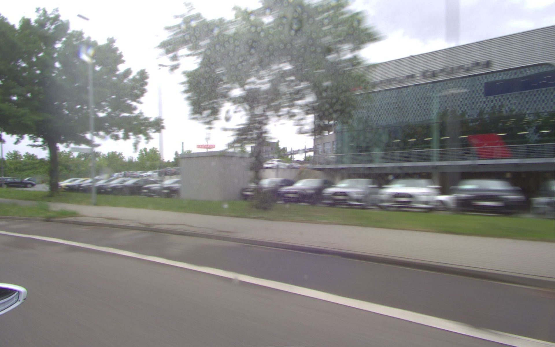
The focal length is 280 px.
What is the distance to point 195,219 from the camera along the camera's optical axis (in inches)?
396

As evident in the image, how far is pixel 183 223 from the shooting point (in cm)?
943

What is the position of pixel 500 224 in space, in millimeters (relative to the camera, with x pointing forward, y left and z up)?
(7207, -5658, -1123)

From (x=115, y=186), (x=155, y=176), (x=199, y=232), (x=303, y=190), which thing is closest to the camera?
(x=199, y=232)

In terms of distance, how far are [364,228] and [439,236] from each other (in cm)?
180

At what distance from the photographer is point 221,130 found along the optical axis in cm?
1150

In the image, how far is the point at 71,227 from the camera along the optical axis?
968cm

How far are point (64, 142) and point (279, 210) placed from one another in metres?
18.9

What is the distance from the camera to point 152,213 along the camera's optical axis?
11775mm

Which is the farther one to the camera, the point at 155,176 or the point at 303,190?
the point at 155,176

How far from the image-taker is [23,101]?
17598 mm

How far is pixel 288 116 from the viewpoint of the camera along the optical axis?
12.3 metres

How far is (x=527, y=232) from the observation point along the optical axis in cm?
640

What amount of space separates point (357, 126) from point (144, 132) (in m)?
65.9

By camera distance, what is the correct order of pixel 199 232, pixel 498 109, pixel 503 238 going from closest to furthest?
pixel 503 238
pixel 199 232
pixel 498 109

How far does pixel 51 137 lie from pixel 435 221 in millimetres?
26853

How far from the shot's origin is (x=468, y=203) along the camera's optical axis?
9720 mm

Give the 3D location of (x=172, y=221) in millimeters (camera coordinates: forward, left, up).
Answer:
(9778, 3642, -1415)

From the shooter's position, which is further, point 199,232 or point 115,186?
point 115,186

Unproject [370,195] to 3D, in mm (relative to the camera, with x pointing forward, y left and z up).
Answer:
(12942, -4230, -726)

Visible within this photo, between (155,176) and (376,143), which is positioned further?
(376,143)

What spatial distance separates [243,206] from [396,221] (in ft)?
22.0

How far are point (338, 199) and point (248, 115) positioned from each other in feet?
16.9
